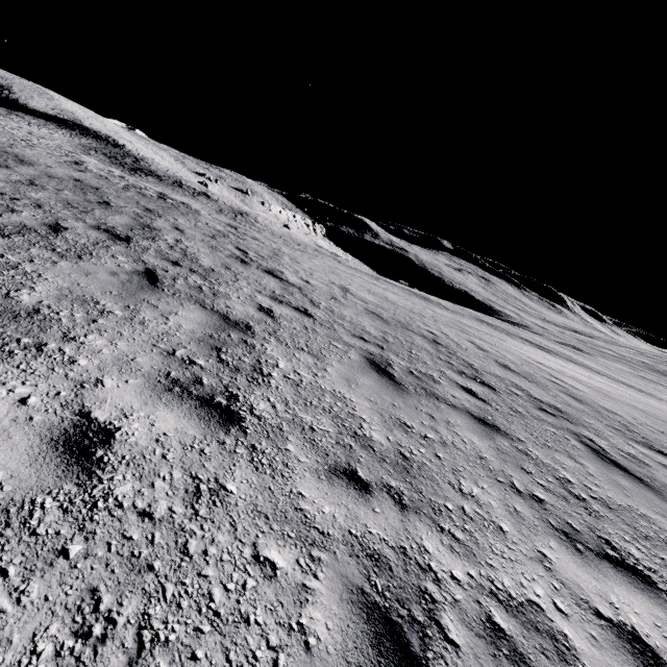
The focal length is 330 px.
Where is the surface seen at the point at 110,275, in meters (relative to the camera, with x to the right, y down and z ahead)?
(-3.35, -0.87, 5.02)

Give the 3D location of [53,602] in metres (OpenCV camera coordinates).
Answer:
(-1.20, 1.15, 1.43)

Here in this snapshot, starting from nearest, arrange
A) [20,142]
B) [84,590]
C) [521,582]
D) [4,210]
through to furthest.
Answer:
[84,590]
[521,582]
[4,210]
[20,142]

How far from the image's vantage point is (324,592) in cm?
190

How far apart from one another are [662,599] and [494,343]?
12100 mm

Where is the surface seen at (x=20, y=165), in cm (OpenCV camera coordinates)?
(-919, -494, 978)

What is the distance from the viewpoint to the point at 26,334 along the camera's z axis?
3090 millimetres

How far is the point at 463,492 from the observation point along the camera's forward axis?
3307 millimetres

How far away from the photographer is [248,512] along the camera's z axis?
7.24ft

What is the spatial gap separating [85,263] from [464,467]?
237 inches

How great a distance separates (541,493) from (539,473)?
49 centimetres

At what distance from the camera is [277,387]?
386 cm

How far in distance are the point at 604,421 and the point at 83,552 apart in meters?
9.92

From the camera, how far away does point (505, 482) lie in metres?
3.78

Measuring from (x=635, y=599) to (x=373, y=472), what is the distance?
2.37 metres

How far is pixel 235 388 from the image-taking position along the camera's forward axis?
3.52m

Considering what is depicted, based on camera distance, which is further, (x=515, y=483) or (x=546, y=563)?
(x=515, y=483)

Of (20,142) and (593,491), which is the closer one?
(593,491)

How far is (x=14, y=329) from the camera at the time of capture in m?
3.08

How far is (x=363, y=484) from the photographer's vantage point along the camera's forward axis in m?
2.89

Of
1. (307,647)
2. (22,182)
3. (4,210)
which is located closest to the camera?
(307,647)

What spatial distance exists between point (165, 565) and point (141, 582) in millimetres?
124

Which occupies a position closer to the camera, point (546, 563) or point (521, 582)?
point (521, 582)
